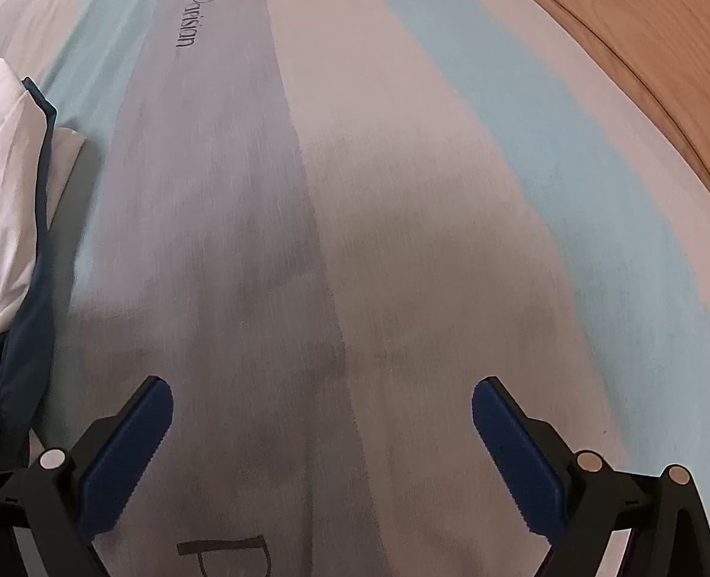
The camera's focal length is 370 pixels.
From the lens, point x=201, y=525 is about 5 inches away.
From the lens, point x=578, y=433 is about 5 inches away.
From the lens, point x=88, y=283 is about 6 inches away.
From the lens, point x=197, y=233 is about 7 inches away.
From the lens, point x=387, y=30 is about 11 inches away.
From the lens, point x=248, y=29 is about 11 inches away.
